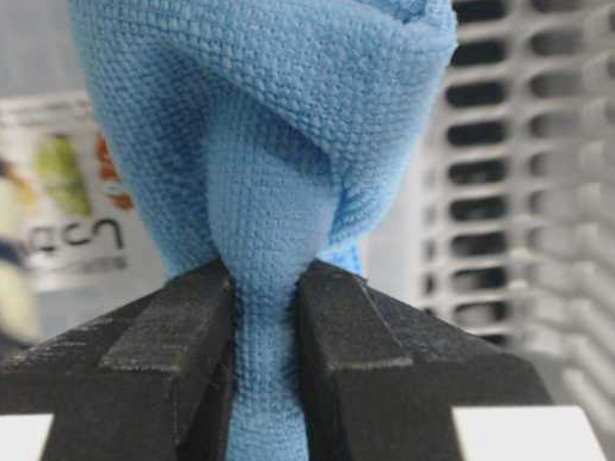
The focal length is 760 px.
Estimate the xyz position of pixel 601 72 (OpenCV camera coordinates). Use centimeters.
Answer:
(9.3, -5.0, 24.4)

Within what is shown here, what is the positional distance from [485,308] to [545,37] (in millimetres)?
108

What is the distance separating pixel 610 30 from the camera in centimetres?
23.6

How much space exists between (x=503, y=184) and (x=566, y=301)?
0.159 ft

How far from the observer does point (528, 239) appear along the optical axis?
292 millimetres

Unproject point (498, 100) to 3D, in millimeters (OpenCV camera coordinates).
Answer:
(68, -46, 271)

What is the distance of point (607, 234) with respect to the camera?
9.87 inches

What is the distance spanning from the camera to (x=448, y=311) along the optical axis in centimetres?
30.6

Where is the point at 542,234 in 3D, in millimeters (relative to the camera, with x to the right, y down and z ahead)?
(88, 2, 288)

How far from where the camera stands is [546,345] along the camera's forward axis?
0.297 m

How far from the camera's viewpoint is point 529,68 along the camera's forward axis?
0.868 ft

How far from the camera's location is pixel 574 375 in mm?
280

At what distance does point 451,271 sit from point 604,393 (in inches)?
2.81

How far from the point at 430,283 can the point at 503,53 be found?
0.092 meters

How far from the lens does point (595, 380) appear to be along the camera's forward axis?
0.874 feet

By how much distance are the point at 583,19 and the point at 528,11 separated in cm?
1.9

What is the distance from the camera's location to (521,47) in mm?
262
